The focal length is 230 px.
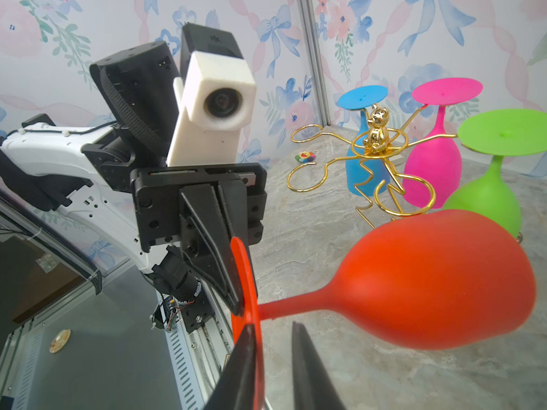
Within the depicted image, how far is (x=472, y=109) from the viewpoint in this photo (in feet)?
1.844

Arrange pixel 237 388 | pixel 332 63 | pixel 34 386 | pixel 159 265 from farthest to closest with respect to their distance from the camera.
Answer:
pixel 332 63 → pixel 34 386 → pixel 159 265 → pixel 237 388

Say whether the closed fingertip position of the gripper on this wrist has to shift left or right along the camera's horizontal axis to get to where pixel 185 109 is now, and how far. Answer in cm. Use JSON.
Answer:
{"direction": "left", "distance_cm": 5.5}

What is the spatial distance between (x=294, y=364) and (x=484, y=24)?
70.7 cm

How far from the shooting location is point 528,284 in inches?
4.85

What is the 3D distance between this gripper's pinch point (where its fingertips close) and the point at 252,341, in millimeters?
17

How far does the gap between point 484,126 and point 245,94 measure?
0.258m

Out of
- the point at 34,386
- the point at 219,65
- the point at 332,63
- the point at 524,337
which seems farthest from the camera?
the point at 332,63

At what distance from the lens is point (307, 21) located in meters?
0.786

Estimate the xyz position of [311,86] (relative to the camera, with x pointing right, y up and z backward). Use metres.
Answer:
(0.150, 0.441, -0.915)

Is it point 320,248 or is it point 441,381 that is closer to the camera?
point 441,381

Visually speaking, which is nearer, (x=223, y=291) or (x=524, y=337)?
(x=223, y=291)

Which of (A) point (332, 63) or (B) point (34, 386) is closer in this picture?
(B) point (34, 386)

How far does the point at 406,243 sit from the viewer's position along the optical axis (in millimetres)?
126

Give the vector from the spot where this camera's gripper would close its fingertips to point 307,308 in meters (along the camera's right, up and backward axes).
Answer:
(0.016, 0.000, -0.026)

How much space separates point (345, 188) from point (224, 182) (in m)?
0.576

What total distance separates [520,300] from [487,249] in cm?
2.8

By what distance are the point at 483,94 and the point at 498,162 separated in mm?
433

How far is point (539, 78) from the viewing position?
44.5 cm

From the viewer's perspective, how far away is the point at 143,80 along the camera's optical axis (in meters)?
0.177

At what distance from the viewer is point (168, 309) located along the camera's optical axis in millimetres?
587

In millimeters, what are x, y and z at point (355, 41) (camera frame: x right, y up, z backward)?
(254, 475, -712)

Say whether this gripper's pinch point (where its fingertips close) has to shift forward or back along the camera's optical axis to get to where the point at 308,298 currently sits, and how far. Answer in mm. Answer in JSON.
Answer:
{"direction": "forward", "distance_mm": 27}

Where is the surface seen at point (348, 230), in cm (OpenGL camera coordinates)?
(18.8, -5.9, -57.5)

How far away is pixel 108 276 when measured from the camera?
2.492 feet

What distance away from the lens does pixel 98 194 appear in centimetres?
41.6

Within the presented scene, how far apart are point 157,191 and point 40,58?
637 millimetres
